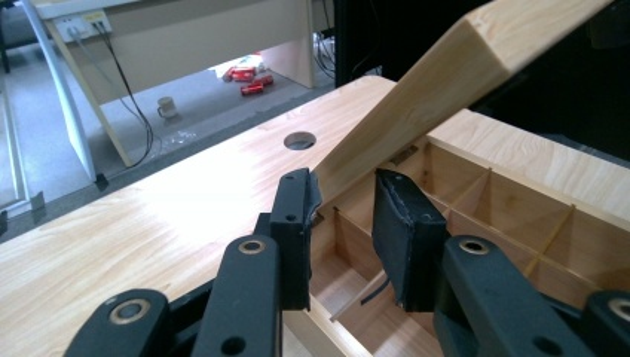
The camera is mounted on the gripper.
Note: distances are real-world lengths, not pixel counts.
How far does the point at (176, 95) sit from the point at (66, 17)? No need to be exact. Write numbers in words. Three feet.
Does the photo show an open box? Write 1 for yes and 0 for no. 1
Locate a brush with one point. Not visible.
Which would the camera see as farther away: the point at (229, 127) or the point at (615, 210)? The point at (229, 127).
